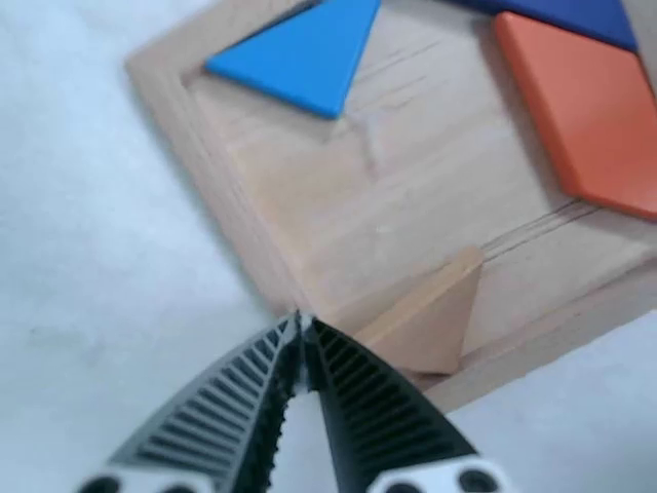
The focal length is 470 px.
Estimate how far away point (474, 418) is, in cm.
14.0
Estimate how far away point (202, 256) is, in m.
0.122
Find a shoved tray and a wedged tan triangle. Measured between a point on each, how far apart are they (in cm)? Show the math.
Shoved tray: pixel (205, 155), depth ≈ 11.6 cm
Wedged tan triangle: pixel (427, 313), depth ≈ 12.6 cm
Gap across the image ≈ 7.0 cm
Depth gap = 12.6 - 11.6 = 1.0 cm
Total distance = √(gap across the image² + depth gap²) = √(7.0² + 1.0²) = 7.1 cm
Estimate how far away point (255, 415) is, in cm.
9.3
